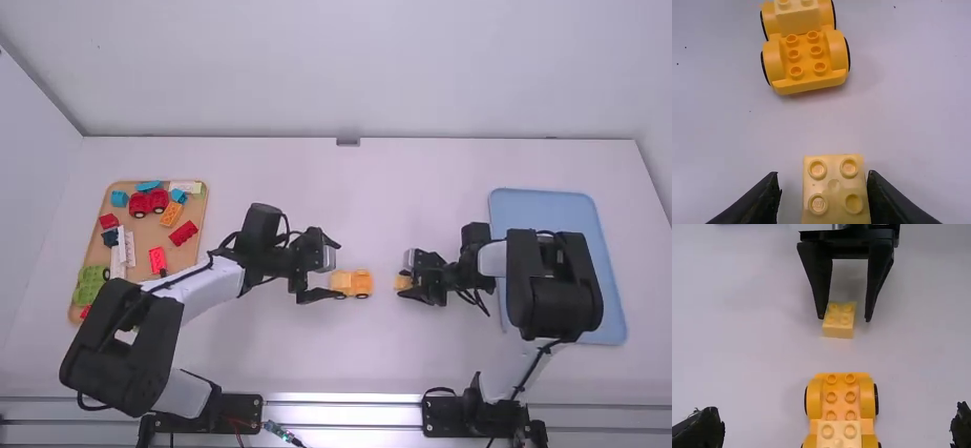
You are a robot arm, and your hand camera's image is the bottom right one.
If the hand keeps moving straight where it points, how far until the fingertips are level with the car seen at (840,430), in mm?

Around 53 mm forward.

